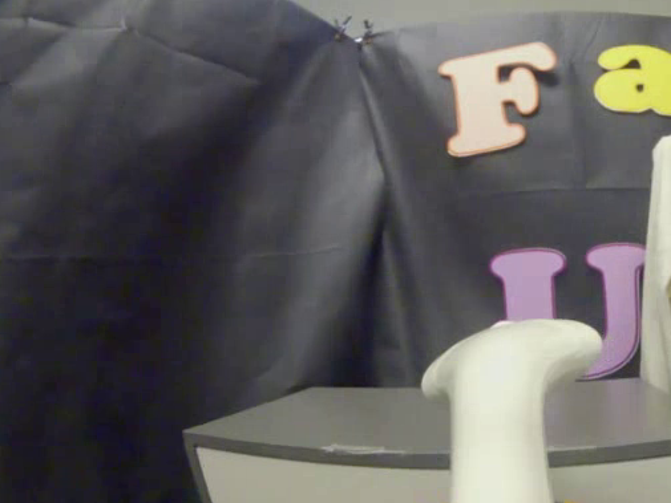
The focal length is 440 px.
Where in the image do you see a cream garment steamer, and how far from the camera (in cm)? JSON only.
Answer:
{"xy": [508, 494], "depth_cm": 9.6}

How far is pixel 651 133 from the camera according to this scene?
72.0 cm

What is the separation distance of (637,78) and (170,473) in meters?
1.249

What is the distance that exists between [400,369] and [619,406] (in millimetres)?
491

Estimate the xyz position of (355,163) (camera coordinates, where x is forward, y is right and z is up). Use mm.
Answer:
(893, 31, 206)

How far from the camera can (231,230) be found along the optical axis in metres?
0.706

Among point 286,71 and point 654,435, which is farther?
point 286,71

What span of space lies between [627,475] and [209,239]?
0.645 m

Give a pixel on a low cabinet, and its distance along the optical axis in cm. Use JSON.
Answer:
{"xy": [342, 467], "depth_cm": 32.7}

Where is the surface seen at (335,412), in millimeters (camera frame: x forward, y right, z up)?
(484, -10, -211)

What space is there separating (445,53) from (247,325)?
2.769ft

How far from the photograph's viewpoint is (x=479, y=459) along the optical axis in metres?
0.112

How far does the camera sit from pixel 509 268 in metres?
0.816

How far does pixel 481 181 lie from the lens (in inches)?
34.10

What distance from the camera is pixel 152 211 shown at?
59.6 centimetres

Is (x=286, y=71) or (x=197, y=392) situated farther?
(x=286, y=71)

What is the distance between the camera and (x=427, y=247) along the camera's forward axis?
0.884m

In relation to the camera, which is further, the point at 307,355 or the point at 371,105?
the point at 371,105

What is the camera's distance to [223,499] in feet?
1.218
